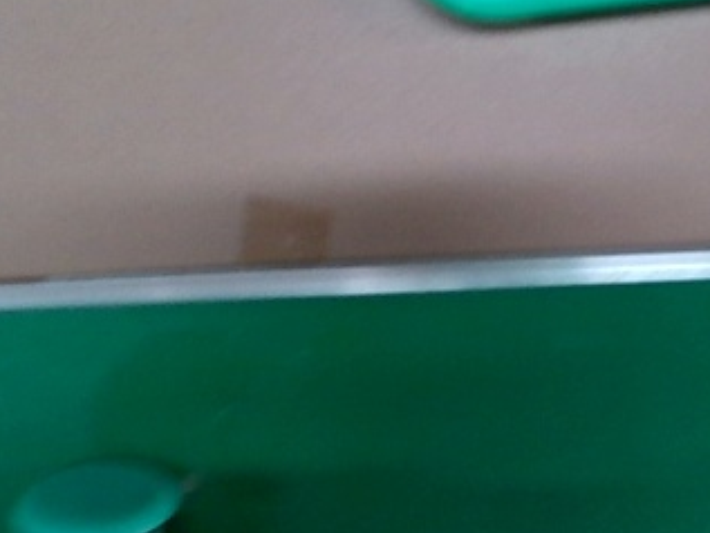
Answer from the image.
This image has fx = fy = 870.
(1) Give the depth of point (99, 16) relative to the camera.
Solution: Roughly 29.2 cm from the viewpoint.
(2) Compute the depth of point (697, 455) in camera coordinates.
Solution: Depth: 22.3 cm.
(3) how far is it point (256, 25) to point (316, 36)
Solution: Around 1.9 cm.
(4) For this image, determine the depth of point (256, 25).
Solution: Maybe 28.5 cm.
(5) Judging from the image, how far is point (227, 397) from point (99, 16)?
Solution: approx 13.3 cm
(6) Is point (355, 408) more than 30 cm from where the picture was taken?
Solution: nope
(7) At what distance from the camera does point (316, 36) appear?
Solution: 28.3 cm.
